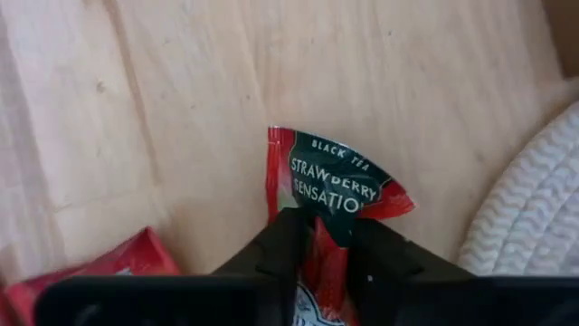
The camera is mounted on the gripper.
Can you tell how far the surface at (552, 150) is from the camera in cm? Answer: 9.4 cm
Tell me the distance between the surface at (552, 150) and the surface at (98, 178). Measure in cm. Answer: 15.9 cm
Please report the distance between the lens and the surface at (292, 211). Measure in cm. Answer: 9.6 cm
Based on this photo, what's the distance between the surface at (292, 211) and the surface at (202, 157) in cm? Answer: 3.8 cm
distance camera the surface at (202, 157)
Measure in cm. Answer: 10.5 cm
